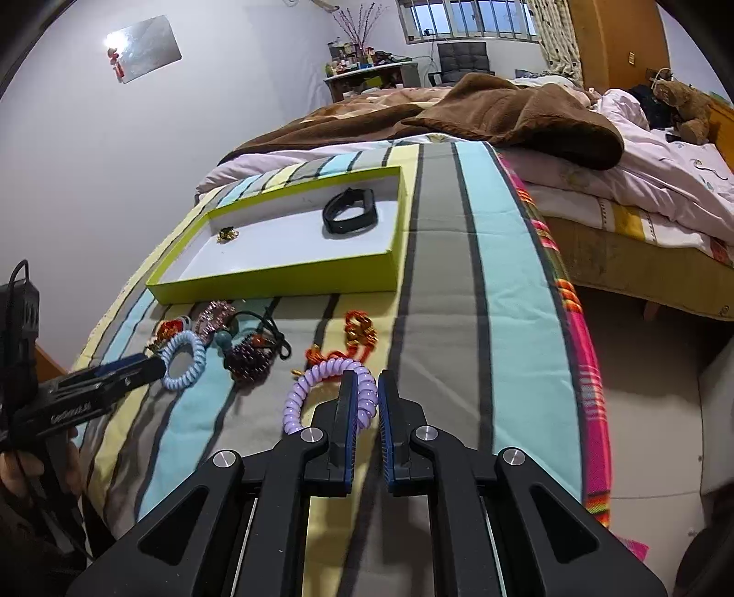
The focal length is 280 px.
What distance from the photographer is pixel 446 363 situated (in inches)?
5.85

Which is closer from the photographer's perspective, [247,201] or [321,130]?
[247,201]

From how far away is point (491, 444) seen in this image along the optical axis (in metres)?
0.112

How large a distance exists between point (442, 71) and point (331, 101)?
1.036 metres

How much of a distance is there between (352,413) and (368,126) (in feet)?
2.705

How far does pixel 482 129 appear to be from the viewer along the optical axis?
49.6 cm

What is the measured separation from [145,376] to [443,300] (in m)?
0.228

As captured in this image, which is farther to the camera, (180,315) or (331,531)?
(180,315)

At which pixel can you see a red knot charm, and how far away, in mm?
[360, 331], 172 mm

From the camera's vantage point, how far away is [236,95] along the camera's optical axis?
126.2 centimetres

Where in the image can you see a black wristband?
[351,212]

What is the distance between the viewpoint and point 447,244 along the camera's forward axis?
0.707 ft

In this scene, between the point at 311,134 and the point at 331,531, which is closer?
the point at 331,531

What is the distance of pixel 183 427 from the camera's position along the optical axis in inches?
6.13

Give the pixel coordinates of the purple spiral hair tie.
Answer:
(315, 377)

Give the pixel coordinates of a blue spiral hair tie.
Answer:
(185, 354)

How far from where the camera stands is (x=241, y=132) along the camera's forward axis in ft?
4.630

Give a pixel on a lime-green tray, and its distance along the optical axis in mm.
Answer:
(275, 278), 203 mm

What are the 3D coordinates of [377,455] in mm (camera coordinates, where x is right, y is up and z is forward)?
(6, -72, 125)

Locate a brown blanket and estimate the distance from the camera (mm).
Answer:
[505,115], 443 mm

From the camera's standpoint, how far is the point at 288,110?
1.678 meters

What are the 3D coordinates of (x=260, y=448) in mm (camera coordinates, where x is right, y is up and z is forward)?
(-59, -80, 139)

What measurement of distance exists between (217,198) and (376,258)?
1.511 feet
